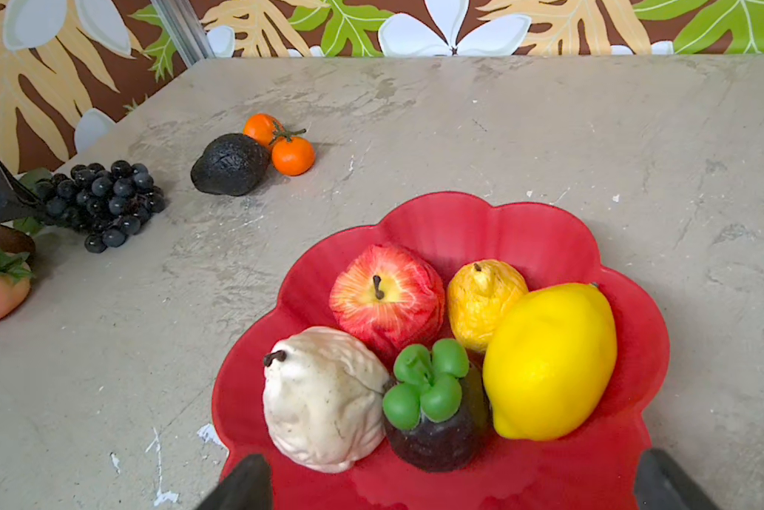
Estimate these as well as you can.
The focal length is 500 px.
Would the claim 'the streaked red apple @ [385, 296] sits to the left of the smooth lemon @ [550, 362] from the camera's view' be a mistake? No
If this photo were rotated 180 degrees, which would then sit nearer the bottom edge, the wrinkled yellow pear @ [484, 302] or the dark round fruit @ [436, 407]? The wrinkled yellow pear
On a slide of this picture viewed from its printed side, which way from the smooth lemon @ [550, 362] is the streaked red apple @ [385, 296], right or left? Left
